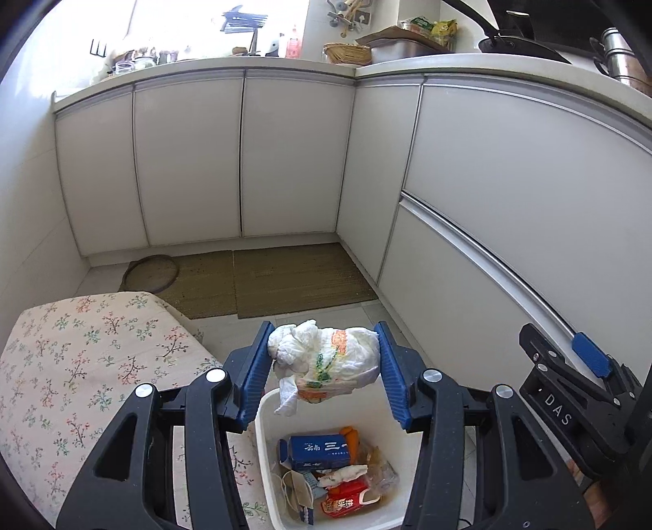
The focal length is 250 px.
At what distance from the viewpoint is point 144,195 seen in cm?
72.1

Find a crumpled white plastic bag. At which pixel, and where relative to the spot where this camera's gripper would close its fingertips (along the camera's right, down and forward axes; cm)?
[326,361], offset (0.1, 0.5, -3.1)

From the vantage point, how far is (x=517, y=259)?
328 mm

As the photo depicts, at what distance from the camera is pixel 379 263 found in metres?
0.776

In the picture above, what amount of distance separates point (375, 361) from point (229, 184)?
0.879m

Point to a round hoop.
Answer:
(151, 273)

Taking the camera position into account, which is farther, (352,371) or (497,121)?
(497,121)

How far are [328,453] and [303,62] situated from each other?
1053mm

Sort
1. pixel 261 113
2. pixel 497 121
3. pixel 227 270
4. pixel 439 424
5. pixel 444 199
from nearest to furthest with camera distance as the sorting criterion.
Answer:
pixel 439 424, pixel 497 121, pixel 444 199, pixel 261 113, pixel 227 270

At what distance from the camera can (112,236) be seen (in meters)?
0.744

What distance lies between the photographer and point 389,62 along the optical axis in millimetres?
516

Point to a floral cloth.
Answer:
(73, 383)

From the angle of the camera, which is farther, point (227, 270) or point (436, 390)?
point (227, 270)

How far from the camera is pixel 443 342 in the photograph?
517 mm

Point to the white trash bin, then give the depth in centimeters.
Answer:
(265, 453), 22.6 centimeters

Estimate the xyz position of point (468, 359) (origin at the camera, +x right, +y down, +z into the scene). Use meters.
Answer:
(0.299, 0.195, 0.440)

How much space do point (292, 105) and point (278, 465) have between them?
987mm

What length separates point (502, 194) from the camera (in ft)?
1.119

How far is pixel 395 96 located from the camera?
563mm

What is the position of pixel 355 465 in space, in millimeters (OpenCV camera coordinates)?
(54, 364, 353)

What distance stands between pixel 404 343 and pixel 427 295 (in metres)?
0.225
